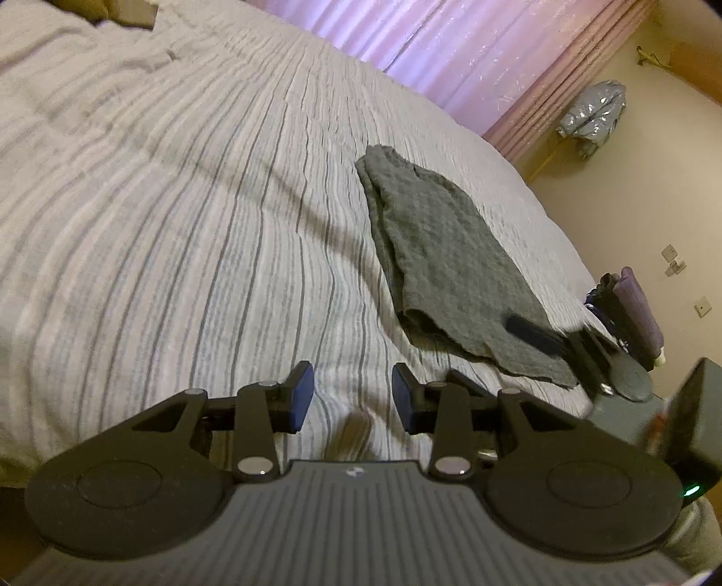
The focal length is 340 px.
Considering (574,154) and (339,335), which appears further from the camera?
(574,154)

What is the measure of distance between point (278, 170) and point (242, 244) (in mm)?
104

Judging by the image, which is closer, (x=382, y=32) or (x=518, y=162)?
(x=382, y=32)

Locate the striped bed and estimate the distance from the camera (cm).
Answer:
(181, 226), 16.8 cm

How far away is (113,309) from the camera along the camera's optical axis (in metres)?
0.12

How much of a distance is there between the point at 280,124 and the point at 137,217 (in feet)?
0.76

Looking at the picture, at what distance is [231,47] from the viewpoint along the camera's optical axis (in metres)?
0.47

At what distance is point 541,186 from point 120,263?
9.659 feet

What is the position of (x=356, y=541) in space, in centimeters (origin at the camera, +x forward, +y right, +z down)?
(4.3, 0.0, 4.1)

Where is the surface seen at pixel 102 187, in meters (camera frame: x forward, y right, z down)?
(0.144, -0.142, -0.057)

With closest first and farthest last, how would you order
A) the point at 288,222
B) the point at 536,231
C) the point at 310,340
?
1. the point at 310,340
2. the point at 288,222
3. the point at 536,231

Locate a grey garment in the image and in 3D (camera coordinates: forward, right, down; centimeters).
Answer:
(451, 253), at (32.4, 9.7, -3.5)

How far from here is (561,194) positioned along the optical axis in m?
2.23

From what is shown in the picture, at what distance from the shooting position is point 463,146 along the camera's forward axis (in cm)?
102.7

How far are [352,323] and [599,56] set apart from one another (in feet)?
9.02

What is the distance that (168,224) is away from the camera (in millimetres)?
162

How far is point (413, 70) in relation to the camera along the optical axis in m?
1.72

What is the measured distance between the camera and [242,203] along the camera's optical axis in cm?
22.4

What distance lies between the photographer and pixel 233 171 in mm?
238
